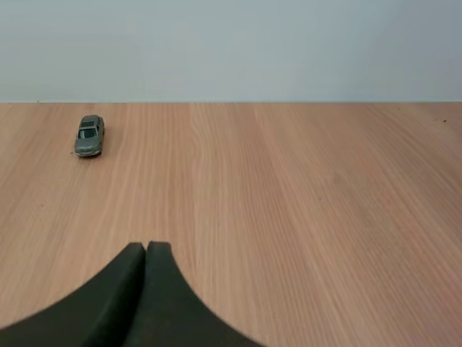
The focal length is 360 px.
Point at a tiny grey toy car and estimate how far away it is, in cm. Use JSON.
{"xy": [91, 131], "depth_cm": 38.5}
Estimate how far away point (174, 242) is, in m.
0.286
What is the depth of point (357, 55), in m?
0.455
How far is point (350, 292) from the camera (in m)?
0.250
